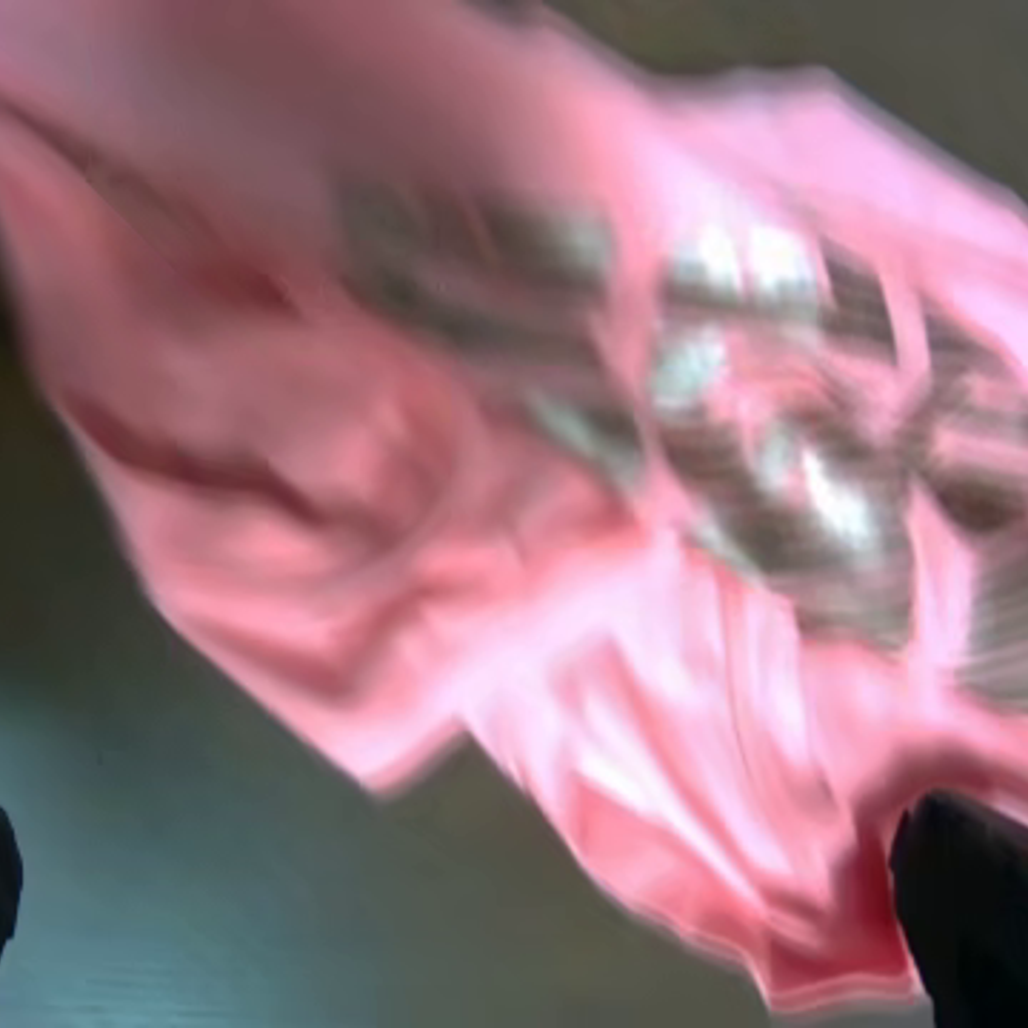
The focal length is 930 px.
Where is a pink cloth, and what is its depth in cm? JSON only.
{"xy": [481, 455], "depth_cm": 21.3}
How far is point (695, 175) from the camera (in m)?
0.235
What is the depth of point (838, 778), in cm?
25.3
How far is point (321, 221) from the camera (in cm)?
19.9
